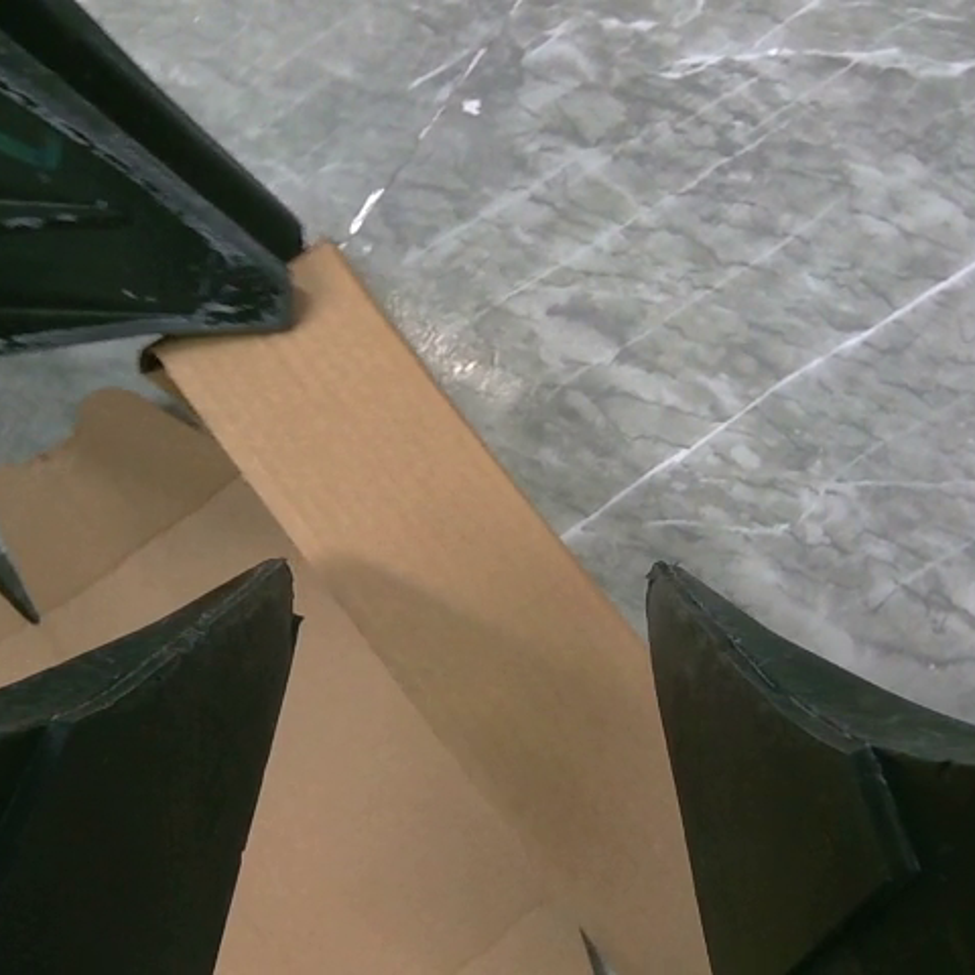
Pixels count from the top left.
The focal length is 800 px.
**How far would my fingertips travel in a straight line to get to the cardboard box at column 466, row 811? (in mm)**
about 138 millimeters

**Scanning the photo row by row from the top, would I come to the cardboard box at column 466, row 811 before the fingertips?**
no

